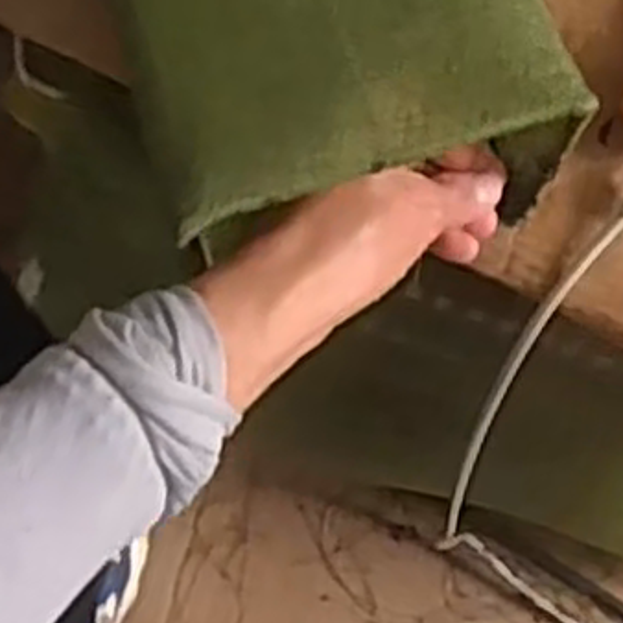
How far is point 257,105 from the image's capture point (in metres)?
0.392

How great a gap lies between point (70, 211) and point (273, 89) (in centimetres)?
23.6

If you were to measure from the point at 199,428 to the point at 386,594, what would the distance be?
0.483 m

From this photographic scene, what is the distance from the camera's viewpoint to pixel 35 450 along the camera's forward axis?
34.1cm

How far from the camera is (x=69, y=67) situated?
0.571 meters

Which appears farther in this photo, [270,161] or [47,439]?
[270,161]

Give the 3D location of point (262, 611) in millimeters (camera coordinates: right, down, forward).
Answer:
(-30, 183, 818)

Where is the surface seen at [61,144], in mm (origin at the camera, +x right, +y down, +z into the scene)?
(-116, -77, 588)

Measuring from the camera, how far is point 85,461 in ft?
1.134

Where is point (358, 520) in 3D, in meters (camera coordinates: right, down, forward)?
(0.030, 0.132, 0.835)

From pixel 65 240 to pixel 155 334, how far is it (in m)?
0.259

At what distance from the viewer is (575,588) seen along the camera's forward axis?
825 millimetres

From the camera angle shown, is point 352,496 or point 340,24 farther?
point 352,496

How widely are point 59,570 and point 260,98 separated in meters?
0.149

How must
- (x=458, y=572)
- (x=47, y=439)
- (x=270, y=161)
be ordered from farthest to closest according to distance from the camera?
1. (x=458, y=572)
2. (x=270, y=161)
3. (x=47, y=439)

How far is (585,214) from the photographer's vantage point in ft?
1.746

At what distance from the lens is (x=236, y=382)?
373 millimetres

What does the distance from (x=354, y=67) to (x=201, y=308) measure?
0.091m

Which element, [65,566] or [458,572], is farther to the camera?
[458,572]

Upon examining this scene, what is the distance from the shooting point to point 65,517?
34.7cm

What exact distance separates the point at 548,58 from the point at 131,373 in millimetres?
162

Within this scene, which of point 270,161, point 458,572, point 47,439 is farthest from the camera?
point 458,572

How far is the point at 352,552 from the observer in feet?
2.720
